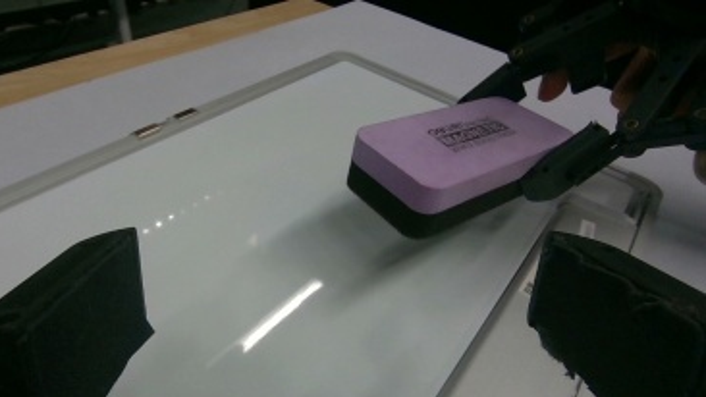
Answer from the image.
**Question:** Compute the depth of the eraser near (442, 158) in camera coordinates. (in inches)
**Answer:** It's about 6.8 inches away.

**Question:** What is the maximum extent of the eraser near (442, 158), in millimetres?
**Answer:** 102 millimetres end to end.

